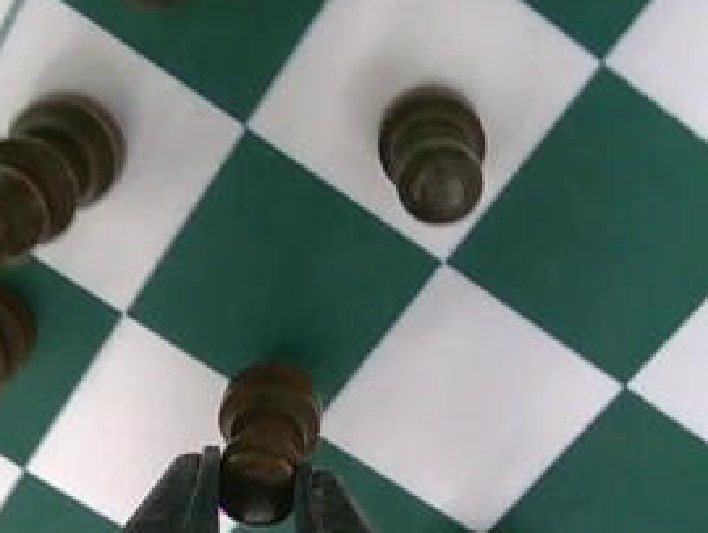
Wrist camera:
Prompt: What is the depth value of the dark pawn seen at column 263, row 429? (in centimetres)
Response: 14.5 centimetres

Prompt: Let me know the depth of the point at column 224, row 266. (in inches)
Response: 6.4 inches

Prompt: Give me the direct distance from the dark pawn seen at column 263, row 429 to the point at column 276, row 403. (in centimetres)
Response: 0.7 centimetres

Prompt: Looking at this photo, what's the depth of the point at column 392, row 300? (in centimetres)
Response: 16.4 centimetres

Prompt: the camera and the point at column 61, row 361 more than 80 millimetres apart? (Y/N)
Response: Y

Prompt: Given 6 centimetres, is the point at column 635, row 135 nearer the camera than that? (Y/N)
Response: N

